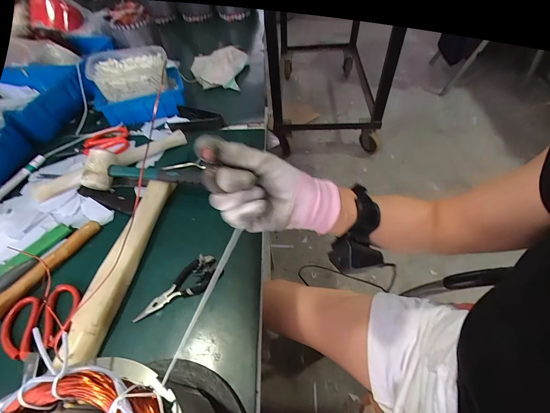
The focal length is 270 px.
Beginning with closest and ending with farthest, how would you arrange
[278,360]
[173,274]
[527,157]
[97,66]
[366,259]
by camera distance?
[366,259], [173,274], [97,66], [278,360], [527,157]

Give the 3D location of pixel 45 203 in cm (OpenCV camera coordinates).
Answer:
(-41.9, -0.5, 48.7)

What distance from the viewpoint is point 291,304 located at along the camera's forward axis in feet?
1.749

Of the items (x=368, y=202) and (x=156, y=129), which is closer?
(x=368, y=202)

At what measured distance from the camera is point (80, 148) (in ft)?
1.866

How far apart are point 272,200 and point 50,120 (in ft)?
2.003

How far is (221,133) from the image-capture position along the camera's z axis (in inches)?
23.97

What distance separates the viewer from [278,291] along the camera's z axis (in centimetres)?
56.1

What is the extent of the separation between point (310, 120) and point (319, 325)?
167.0 cm

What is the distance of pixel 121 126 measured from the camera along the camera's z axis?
24.26 inches

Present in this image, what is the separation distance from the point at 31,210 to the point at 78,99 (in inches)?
12.33

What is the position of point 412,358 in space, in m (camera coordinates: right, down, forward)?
(0.227, 0.251, 0.439)

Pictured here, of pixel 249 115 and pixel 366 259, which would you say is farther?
pixel 249 115

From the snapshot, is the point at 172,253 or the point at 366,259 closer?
the point at 366,259

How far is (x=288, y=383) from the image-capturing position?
2.957 ft

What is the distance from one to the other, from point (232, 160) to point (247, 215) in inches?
2.07

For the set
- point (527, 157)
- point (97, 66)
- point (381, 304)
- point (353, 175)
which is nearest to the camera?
point (381, 304)

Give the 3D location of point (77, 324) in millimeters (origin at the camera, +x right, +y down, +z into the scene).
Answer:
(-248, 148, 333)

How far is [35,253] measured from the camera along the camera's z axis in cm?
42.0

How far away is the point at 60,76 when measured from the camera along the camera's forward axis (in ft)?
2.125

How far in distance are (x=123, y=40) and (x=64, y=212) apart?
53.0cm

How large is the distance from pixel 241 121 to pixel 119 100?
27.0 cm

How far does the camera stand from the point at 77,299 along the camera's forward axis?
0.390m
